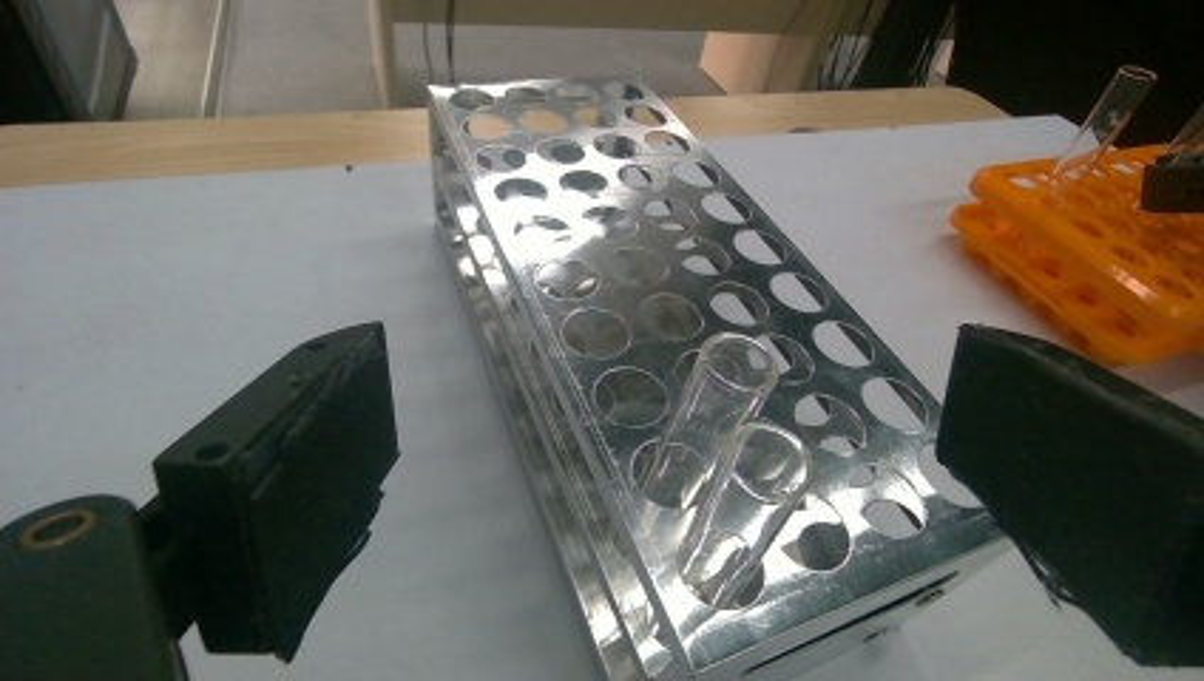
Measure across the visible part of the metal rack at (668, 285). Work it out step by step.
Real size: about 11.9 cm
Edge pixels: (508, 422), (836, 292)
Size in the image = sqrt((836 - 508)^2 + (422 - 292)^2) = 353 px
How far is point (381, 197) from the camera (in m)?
0.32
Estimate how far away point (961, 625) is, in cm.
20.5
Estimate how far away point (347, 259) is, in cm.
28.6
